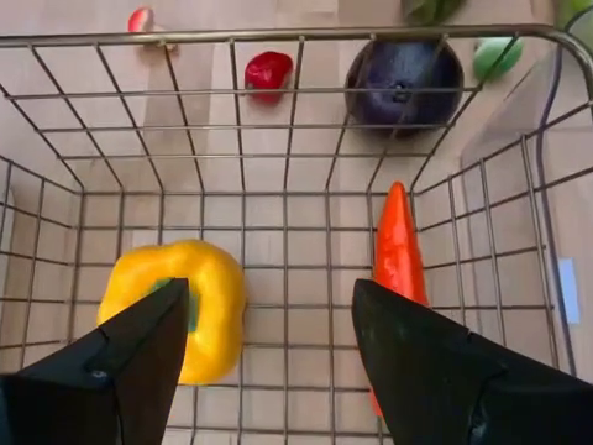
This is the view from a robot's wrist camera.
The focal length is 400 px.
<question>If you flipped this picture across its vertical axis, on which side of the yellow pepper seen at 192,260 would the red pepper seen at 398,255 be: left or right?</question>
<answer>Left</answer>
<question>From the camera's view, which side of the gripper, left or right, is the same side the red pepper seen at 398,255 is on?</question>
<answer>Right</answer>
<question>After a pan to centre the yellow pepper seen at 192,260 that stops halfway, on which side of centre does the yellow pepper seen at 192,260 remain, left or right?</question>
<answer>Left</answer>
